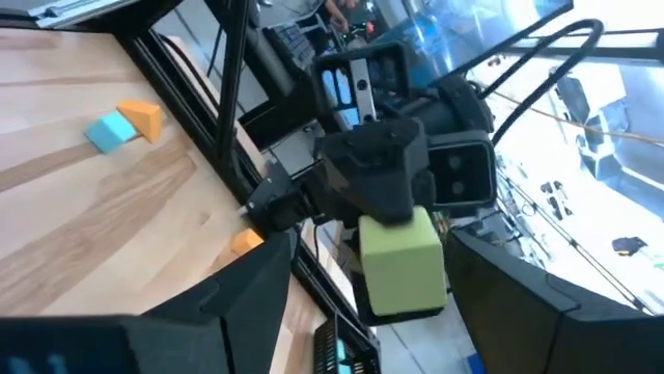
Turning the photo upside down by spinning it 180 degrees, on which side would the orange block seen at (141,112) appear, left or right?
right
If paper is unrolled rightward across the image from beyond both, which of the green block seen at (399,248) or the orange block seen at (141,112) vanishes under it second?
the green block
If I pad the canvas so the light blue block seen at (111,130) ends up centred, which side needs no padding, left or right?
right
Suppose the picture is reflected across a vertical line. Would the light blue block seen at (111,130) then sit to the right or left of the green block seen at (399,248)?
right
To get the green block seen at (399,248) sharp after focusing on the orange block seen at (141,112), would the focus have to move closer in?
yes
